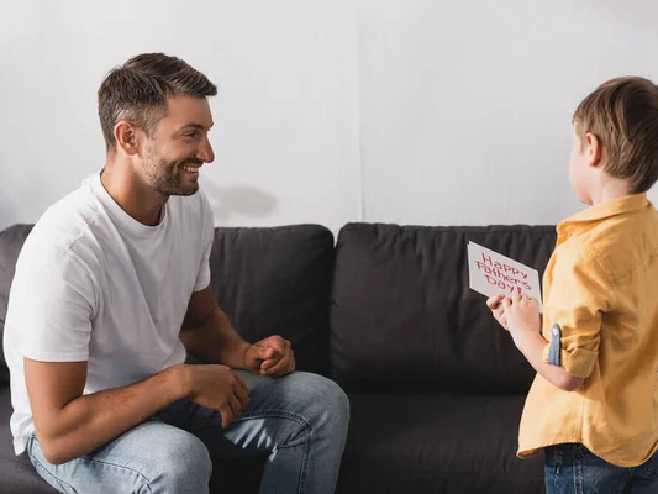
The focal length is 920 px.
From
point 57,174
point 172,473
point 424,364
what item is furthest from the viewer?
point 57,174

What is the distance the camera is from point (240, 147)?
2548mm

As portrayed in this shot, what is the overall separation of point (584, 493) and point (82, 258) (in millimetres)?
966

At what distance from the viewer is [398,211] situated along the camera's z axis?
8.39 feet

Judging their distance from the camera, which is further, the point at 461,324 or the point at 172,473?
the point at 461,324

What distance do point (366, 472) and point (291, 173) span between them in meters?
0.95

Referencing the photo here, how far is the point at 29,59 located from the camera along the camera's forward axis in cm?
255

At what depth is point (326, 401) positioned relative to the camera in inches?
73.6

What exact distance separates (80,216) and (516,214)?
4.15 feet

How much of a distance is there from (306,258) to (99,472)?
80 cm

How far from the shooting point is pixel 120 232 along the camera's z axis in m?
1.77

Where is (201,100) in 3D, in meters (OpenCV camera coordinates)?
(-0.25, -0.28, 1.78)

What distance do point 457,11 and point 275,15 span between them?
475mm

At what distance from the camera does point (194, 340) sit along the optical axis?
2.07 m

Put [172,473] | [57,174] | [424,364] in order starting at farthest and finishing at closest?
1. [57,174]
2. [424,364]
3. [172,473]

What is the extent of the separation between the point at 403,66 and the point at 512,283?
0.99 metres

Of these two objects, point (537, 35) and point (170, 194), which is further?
point (537, 35)

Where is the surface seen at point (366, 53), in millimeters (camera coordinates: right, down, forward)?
(98, -510, 2443)

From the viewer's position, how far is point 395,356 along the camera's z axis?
2.20m

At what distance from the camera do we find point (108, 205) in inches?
69.6

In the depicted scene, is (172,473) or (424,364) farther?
(424,364)

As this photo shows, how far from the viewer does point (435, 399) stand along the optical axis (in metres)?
2.16

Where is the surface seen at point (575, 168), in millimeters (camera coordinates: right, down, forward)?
(395, -126, 1485)
